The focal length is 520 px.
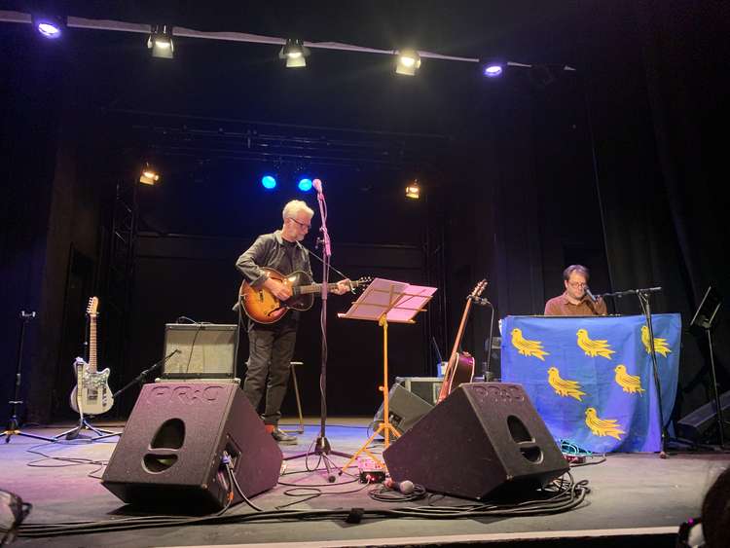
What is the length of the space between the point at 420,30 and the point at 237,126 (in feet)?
12.3

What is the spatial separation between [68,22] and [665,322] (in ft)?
22.2

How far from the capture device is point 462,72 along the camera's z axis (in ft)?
22.4

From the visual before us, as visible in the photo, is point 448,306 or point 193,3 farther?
point 448,306

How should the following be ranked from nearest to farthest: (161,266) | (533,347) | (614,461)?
(614,461) → (533,347) → (161,266)

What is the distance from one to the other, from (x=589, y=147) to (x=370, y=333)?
14.9 feet

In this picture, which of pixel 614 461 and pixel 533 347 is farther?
pixel 533 347

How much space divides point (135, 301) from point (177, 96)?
3.38 m

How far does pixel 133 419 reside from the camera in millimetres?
2312

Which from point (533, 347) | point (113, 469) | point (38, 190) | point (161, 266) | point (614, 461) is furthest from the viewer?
point (161, 266)

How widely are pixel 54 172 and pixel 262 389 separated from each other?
14.2ft

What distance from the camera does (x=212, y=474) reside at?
6.73 ft

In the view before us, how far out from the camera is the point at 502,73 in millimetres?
6793

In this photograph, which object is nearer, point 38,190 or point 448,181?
point 38,190

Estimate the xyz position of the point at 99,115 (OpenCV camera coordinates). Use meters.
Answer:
(-3.88, -2.32, 7.59)

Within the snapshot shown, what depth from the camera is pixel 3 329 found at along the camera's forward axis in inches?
233

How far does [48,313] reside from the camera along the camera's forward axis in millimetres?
6305

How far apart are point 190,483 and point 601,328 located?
135 inches

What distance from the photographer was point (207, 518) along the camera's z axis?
2.02 meters

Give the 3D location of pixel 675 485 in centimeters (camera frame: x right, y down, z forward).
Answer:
(163, 111, 273)

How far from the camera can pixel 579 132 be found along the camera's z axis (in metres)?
7.24

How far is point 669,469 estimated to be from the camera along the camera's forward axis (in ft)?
10.7

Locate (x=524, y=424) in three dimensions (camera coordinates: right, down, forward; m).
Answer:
(0.77, 0.73, 2.50)
